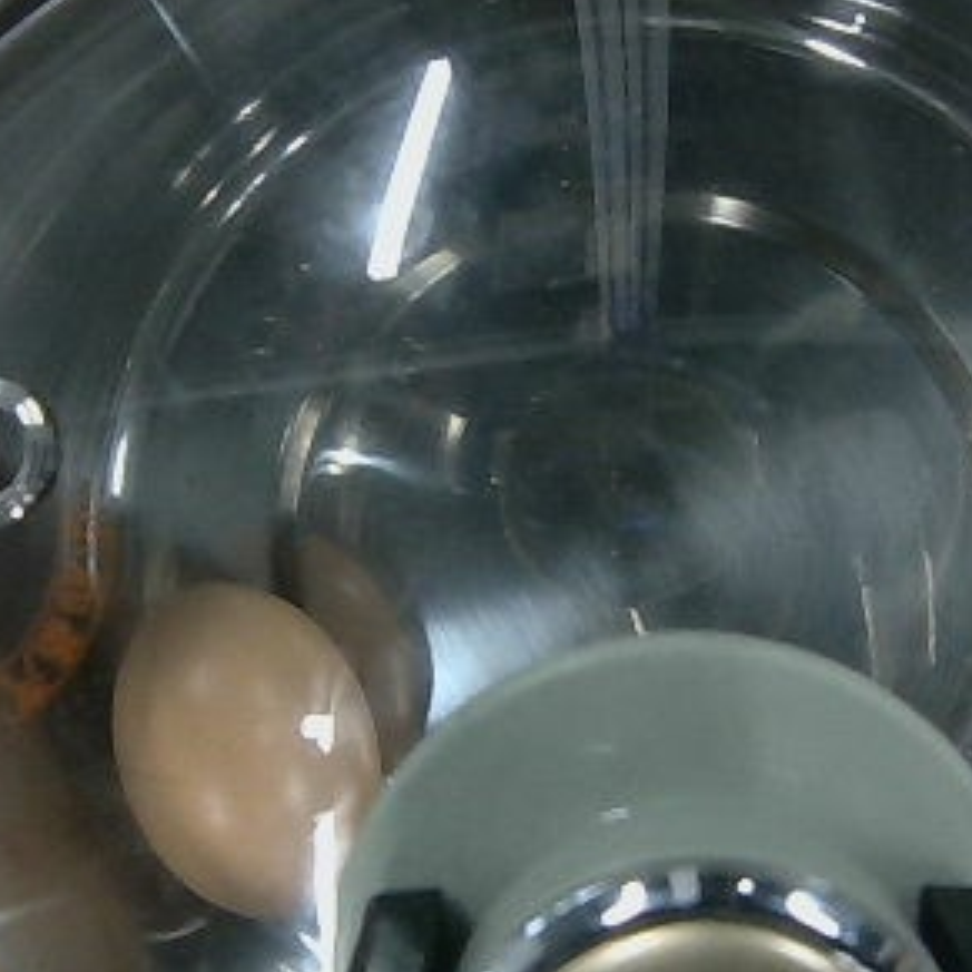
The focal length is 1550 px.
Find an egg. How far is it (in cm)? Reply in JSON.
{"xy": [242, 719], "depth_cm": 25.1}
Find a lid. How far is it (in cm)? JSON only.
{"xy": [569, 192], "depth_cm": 25.9}
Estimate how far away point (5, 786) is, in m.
0.22
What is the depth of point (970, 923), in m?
0.14
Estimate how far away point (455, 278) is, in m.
0.27
